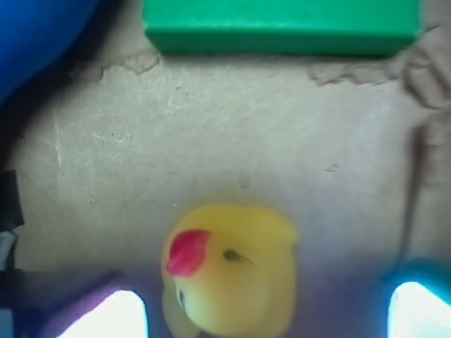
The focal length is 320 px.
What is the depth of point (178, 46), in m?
0.080
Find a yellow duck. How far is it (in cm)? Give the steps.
Position in the image: (218, 266)
Edge pixels: (230, 205), (230, 337)
Span in the image = 337 - 205 = 132 px
Physical span ~ 3.3 cm
Distance = focal length * physical span / span in the image = 320 * 3.3 / 132 = 8.0 cm
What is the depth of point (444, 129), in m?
0.088
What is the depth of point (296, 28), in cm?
7.3
